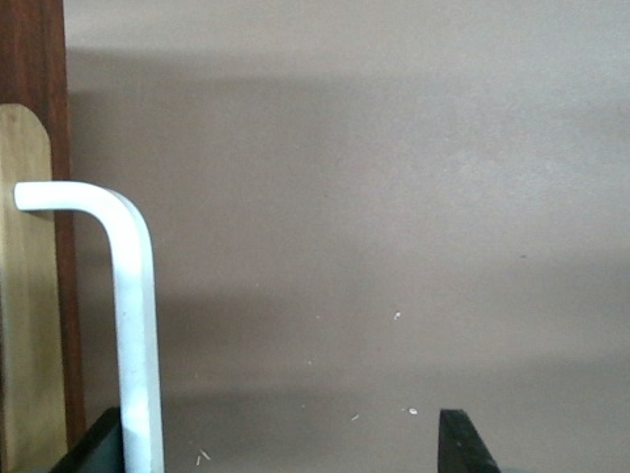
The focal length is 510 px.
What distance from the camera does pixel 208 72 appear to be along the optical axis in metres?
0.283

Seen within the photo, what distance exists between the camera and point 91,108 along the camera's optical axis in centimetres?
28.5

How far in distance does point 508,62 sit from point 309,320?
18.0 centimetres

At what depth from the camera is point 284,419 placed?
284mm

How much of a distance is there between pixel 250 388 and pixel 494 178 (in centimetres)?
17.9

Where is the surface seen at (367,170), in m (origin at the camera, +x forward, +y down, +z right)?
(0.281, -0.036, 0.029)

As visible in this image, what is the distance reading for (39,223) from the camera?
0.152 meters

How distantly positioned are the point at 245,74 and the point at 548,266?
19.8 centimetres

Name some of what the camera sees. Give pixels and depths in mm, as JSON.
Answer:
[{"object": "white handle", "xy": [134, 358], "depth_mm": 132}]

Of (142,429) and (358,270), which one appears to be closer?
(142,429)

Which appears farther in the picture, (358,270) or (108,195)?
(358,270)

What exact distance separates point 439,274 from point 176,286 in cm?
14.7

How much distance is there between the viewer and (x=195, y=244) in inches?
11.18

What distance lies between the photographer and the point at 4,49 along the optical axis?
0.155 m

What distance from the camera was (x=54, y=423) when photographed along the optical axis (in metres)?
0.149

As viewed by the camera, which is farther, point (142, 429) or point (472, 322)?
point (472, 322)

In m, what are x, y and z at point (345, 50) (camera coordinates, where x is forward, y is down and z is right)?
(0.280, -0.102, 0.017)

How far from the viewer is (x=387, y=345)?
0.282m
